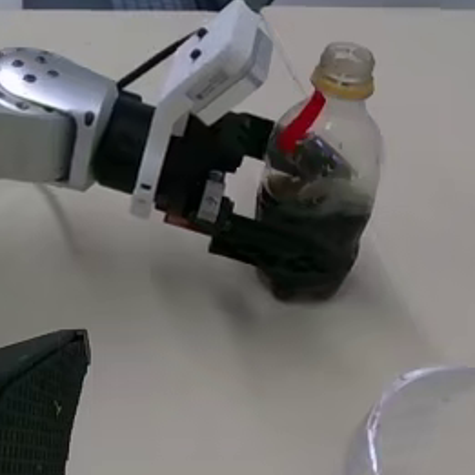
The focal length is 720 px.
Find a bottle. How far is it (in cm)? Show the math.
Position in the image: (324, 151)
Endpoints: (264, 161), (377, 183)
Apparent size = √((377 - 264)² + (183 - 161)²) = 115 px
Actual size ≈ 6.1 cm
Depth = focal length × actual size / apparent size = 720 × 6.1 / 115 = 38.2 cm
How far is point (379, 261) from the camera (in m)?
0.466
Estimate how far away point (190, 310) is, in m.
0.414
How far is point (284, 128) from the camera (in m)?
0.363
